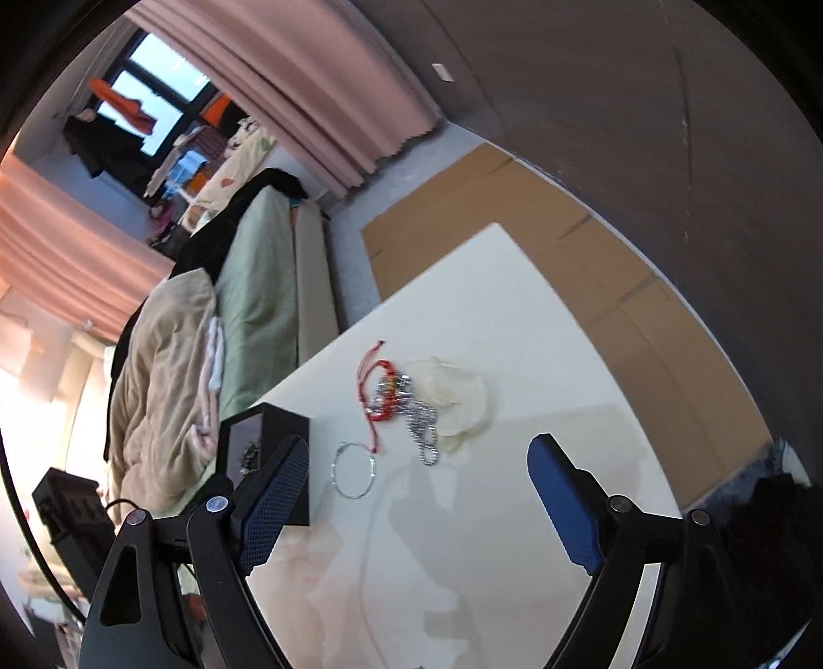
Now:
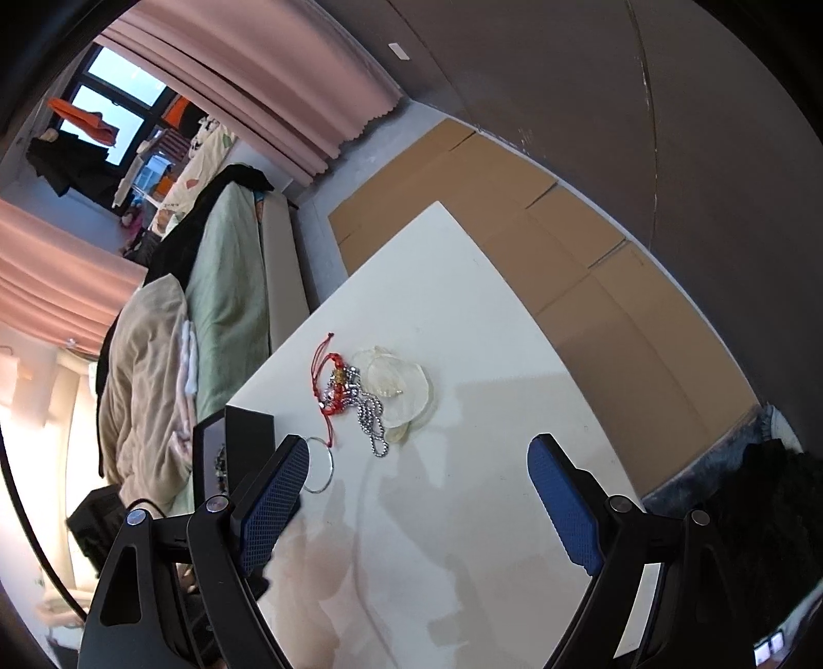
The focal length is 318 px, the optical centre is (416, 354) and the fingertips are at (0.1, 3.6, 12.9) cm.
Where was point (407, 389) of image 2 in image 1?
[464, 399]
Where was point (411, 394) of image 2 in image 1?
[468, 405]
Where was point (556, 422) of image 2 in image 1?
[604, 440]
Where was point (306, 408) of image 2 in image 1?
[347, 413]
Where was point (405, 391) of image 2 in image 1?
[462, 401]
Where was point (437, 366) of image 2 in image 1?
[497, 378]
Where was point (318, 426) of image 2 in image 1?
[361, 431]
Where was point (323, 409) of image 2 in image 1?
[369, 414]
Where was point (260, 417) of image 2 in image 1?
[297, 418]
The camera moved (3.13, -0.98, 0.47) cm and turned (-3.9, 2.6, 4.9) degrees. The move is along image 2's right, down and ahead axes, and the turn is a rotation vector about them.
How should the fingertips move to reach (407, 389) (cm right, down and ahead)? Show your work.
In image 1: (464, 399)
Lens distortion: small
Without the rotation = (464, 399) rotated by (3.9, -2.6, -4.9) degrees = (452, 373)
Parallax in x = 452 - 407 = 45 px
Pixels from centre = 452 - 416 = 36 px
Depth = (focal length * move right - pixels from centre * move ahead) / parallax = (318 * 3.13 - 36 * 0.47) / 45 = (995.34 - 16.92) / 45 = 978.42 / 45 = 21.7 cm
Right of the camera = (x - centre x) * depth / focal length = (407 - 416) * 21.7 / 318 = -0.6 cm
Down from the camera = (y - centre y) * depth / focal length = (389 - 354) * 21.7 / 318 = 2.4 cm
From the fingertips = (right, down, depth) - fingertips = (-0.6, 2.4, 21.7) - (0.1, 3.6, 12.9) = (-0.7, -1.2, 8.8) cm
Between the fingers? no
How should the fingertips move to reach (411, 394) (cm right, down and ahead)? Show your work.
In image 1: (468, 405)
Lens distortion: small
Without the rotation = (468, 405) rotated by (3.9, -2.6, -4.9) degrees = (456, 379)
Parallax in x = 456 - 411 = 45 px
Pixels from centre = 456 - 416 = 40 px
Depth = (focal length * move right - pixels from centre * move ahead) / parallax = (318 * 3.13 - 40 * 0.47) / 45 = (995.34 - 18.8) / 45 = 976.54 / 45 = 21.7 cm
Right of the camera = (x - centre x) * depth / focal length = (411 - 416) * 21.7 / 318 = -0.3 cm
Down from the camera = (y - centre y) * depth / focal length = (394 - 354) * 21.7 / 318 = 2.7 cm
From the fingertips = (right, down, depth) - fingertips = (-0.3, 2.7, 21.7) - (0.1, 3.6, 12.9) = (-0.4, -0.9, 8.8) cm
Between the fingers? no
